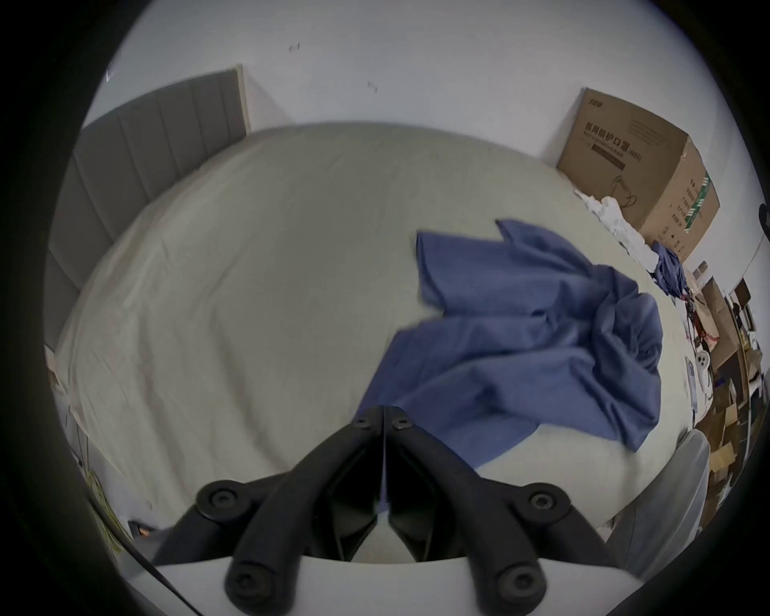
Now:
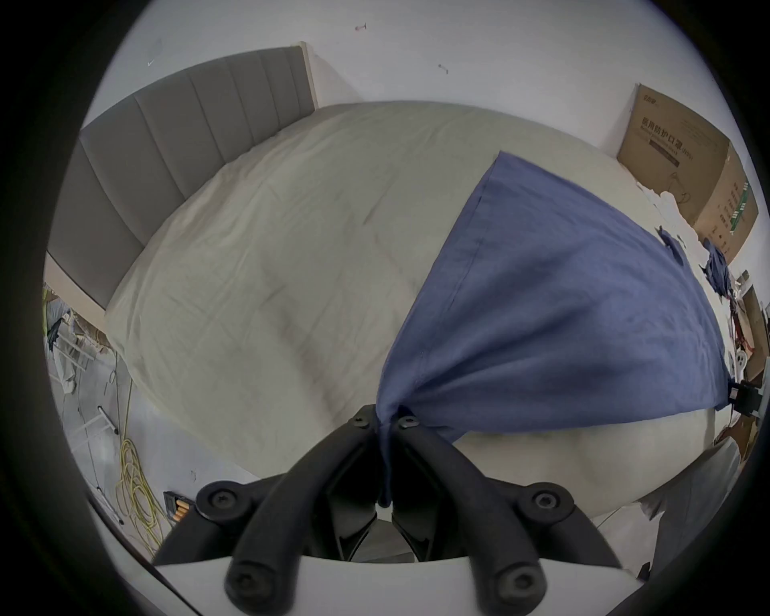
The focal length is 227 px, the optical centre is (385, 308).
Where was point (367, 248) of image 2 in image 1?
[209, 319]
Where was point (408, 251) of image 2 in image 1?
[238, 322]
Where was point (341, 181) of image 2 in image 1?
[216, 236]
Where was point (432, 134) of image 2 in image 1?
[328, 166]
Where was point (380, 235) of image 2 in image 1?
[221, 304]
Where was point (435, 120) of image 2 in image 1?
[344, 146]
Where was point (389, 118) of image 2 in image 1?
[299, 148]
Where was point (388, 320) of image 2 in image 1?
[209, 394]
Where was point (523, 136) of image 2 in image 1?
[438, 156]
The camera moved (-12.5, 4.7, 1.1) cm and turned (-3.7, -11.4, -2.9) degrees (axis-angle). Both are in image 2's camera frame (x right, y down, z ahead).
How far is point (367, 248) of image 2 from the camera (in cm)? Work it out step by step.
Match in image 1: (209, 319)
Lens distortion: too large to triangulate
Depth by eye ≈ 21.2 cm
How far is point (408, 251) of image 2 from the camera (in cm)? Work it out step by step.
Match in image 1: (238, 322)
Lens distortion: too large to triangulate
Depth by eye ≈ 20.7 cm
